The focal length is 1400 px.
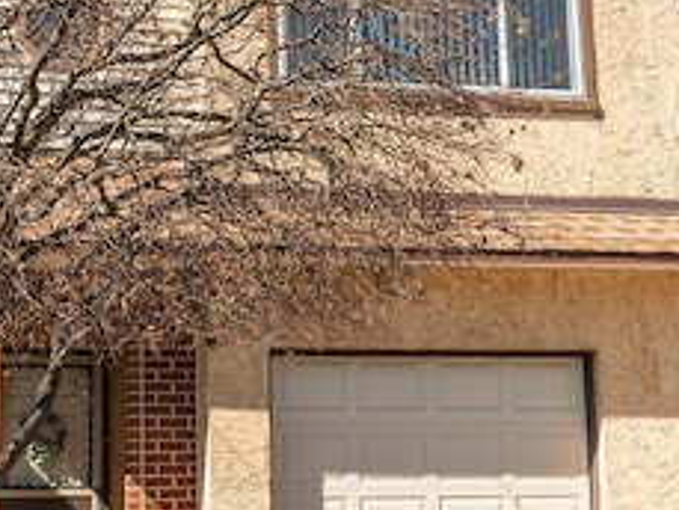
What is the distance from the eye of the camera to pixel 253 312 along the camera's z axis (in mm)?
6491

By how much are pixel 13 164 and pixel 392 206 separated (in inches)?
67.2

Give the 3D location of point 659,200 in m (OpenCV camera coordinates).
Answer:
(2.60, -0.45, 11.74)

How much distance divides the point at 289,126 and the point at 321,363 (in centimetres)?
519

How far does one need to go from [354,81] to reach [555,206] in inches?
209

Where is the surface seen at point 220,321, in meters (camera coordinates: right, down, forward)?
(-0.54, 0.30, 6.33)

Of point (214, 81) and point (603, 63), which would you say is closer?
point (214, 81)

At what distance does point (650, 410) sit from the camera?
11467 mm

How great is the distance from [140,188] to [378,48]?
1.45m

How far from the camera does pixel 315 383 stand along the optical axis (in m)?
11.1

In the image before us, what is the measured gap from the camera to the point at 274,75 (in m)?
6.70

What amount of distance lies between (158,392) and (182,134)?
4.95 m

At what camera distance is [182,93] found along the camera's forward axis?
673cm

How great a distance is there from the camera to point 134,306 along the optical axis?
616cm

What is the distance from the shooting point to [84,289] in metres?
5.49

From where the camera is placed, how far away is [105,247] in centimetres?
545

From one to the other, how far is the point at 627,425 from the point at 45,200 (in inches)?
277

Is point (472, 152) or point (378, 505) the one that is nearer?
point (472, 152)

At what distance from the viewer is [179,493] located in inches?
424

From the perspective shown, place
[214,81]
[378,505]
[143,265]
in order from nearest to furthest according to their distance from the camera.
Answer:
[143,265] < [214,81] < [378,505]

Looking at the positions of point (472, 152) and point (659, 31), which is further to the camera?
point (659, 31)

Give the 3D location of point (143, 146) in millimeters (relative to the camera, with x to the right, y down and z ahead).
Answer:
(-909, -503, 6434)

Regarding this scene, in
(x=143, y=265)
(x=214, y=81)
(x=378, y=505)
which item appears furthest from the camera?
(x=378, y=505)
